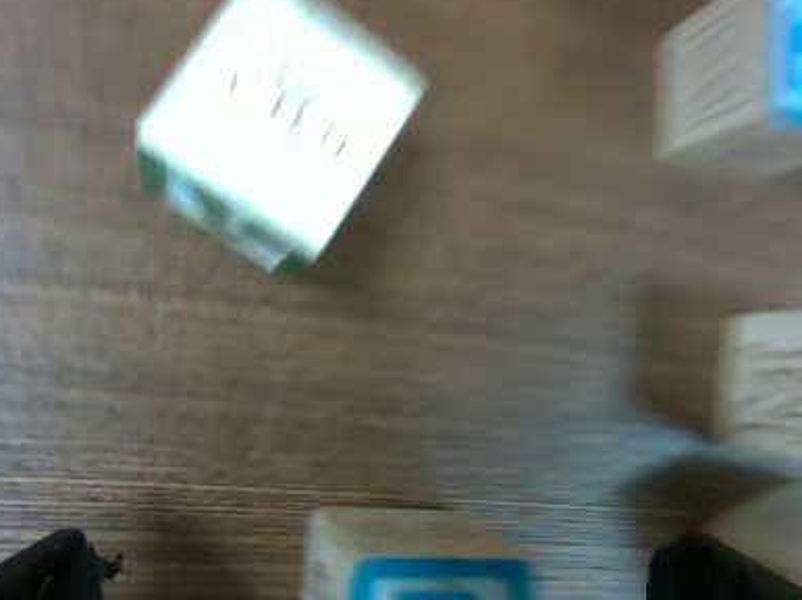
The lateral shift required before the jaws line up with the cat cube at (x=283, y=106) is 0.014 m left.
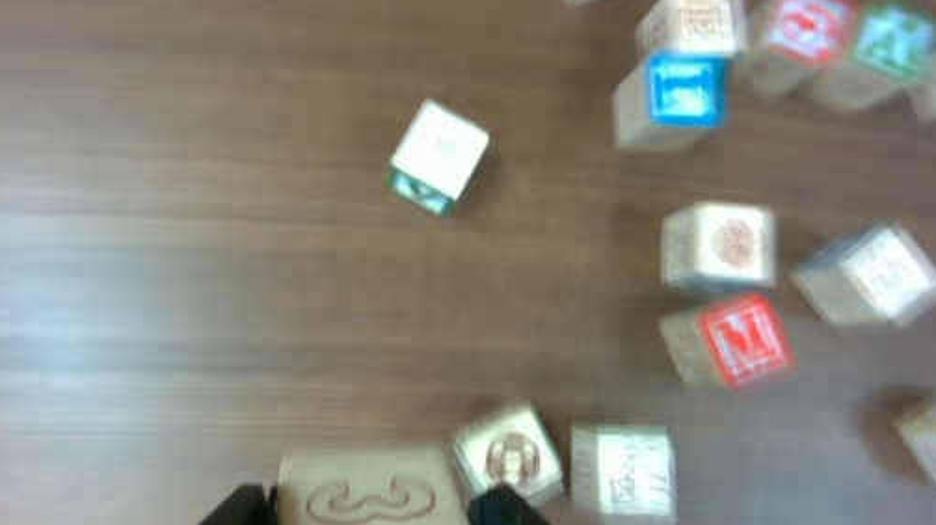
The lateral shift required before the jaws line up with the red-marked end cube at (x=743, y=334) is 0.146 m right.
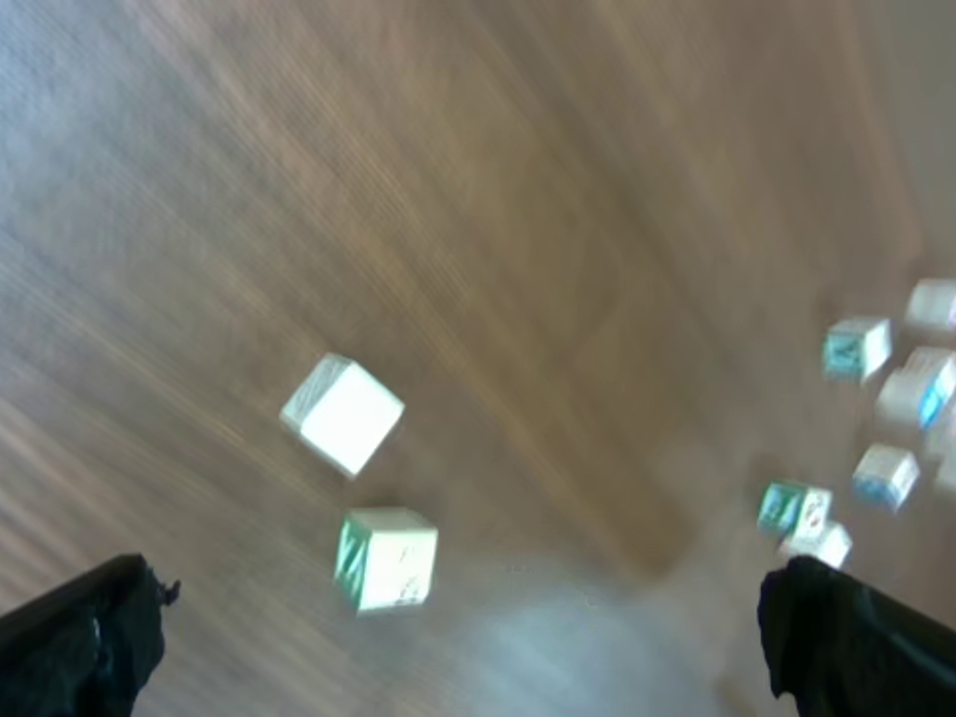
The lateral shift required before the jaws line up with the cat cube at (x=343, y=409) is 0.046 m left.
